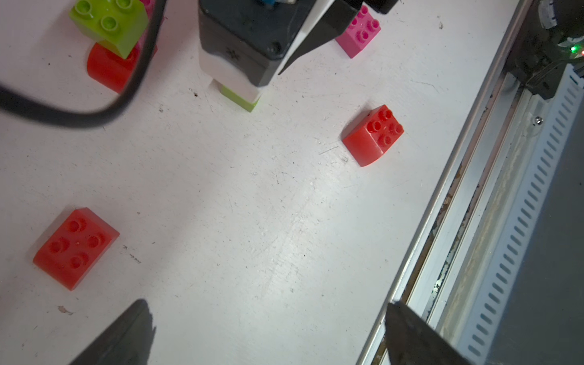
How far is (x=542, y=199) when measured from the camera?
0.345 m

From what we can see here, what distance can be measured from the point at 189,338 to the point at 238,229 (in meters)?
0.087

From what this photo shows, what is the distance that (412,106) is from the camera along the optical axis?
293 millimetres

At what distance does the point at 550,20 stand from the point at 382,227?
0.312 m

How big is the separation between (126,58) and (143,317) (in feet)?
0.566

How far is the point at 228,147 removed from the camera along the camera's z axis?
0.226 m

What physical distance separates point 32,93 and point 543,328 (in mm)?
534

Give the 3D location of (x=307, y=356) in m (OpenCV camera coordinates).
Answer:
(0.011, 0.141, 0.246)

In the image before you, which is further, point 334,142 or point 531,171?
point 531,171

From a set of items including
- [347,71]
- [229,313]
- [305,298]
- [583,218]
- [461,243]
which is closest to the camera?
[229,313]

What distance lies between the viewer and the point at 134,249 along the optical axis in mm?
200

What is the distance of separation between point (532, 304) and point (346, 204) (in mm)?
244

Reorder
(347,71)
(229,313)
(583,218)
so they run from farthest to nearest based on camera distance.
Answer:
(583,218) → (347,71) → (229,313)

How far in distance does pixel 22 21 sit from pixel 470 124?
16.77 inches

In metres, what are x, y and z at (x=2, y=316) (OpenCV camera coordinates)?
(-0.200, 0.087, 0.171)

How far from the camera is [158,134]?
207mm

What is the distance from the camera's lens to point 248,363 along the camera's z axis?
228 mm

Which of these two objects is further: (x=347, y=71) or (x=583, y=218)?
(x=583, y=218)

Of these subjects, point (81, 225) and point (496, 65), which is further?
point (496, 65)

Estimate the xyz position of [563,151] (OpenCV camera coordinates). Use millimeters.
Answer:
(323, -37, 359)

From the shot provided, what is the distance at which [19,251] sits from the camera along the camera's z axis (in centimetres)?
17.4

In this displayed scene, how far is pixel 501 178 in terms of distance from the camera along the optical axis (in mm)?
327

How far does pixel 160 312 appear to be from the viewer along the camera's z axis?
20.6cm
